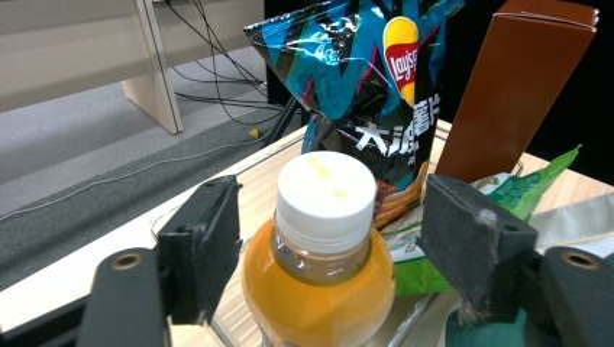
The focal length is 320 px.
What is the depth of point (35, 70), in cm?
105.1
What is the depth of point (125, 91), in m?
1.849
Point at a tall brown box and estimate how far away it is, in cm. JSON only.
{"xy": [540, 32], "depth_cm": 17.0}
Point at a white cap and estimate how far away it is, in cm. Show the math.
Position in the image: (325, 182)
Opposite edges: (319, 252), (330, 152)
Apparent size = sqrt((330 - 319)^2 + (252 - 152)^2) = 101 px
True size: about 2.7 cm
Distance = focal length * true size / apparent size = 320 * 2.7 / 101 = 8.6 cm
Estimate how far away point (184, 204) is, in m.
0.078
